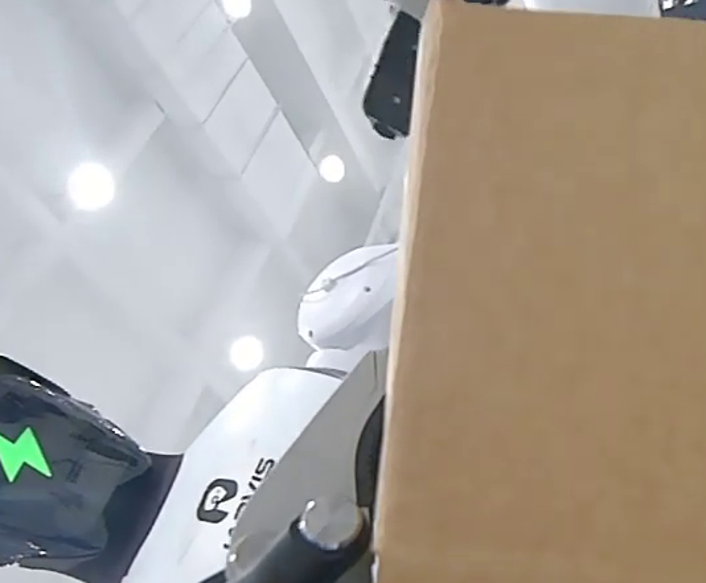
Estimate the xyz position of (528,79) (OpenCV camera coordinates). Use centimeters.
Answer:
(2.4, -2.9, 8.6)

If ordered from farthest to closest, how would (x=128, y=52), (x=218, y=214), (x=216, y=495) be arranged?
(x=218, y=214)
(x=128, y=52)
(x=216, y=495)

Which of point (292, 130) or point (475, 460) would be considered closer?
point (475, 460)

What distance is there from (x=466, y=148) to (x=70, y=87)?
4502mm

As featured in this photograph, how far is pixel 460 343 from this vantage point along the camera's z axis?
6.7 centimetres

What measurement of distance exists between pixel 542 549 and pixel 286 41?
5.088 metres

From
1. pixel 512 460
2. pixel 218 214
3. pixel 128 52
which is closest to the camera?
pixel 512 460

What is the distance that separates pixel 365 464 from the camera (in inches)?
3.71

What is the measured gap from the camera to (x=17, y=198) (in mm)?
3829

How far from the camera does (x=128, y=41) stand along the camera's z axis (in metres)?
4.248

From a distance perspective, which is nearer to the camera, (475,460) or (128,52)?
(475,460)

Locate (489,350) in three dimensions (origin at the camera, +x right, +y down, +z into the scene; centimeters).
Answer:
(1.5, 0.6, 6.6)

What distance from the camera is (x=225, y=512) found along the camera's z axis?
417 millimetres

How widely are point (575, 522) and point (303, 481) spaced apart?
1.90 inches

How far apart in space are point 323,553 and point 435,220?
1.71 inches

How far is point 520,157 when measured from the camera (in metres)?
0.081

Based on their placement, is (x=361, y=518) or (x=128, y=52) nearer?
(x=361, y=518)

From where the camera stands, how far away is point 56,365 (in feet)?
13.007

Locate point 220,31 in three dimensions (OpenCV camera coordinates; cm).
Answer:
(-89.7, -179.6, 464.5)

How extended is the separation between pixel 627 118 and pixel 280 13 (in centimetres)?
505.5

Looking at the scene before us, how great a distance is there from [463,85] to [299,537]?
0.064 metres

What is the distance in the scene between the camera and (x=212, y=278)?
4746 millimetres

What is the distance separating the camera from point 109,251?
4234 mm
